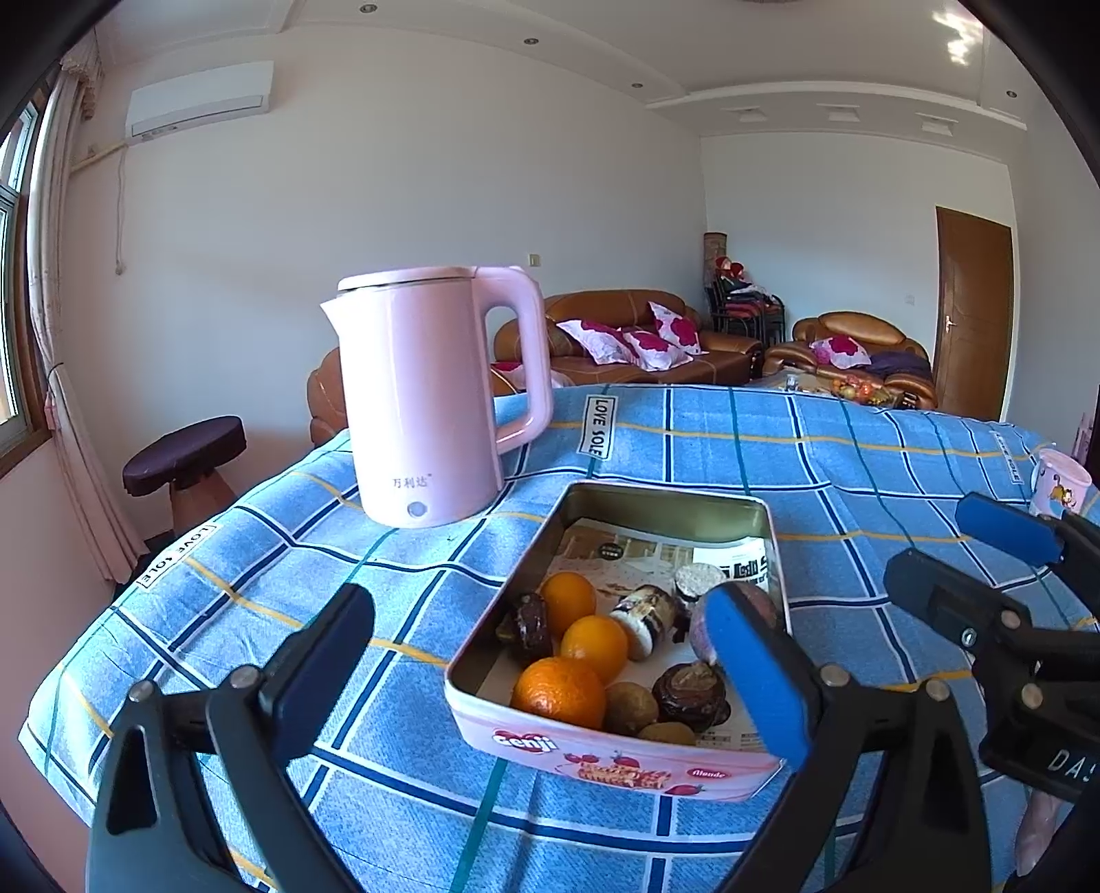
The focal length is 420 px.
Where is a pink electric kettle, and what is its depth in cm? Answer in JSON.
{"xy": [430, 444], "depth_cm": 33.5}
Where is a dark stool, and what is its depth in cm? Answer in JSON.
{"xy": [185, 460], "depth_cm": 117.4}
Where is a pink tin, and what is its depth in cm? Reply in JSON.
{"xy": [708, 522], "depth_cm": 29.1}
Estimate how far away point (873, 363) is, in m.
2.492
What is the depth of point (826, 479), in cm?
35.2
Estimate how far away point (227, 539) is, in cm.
27.7
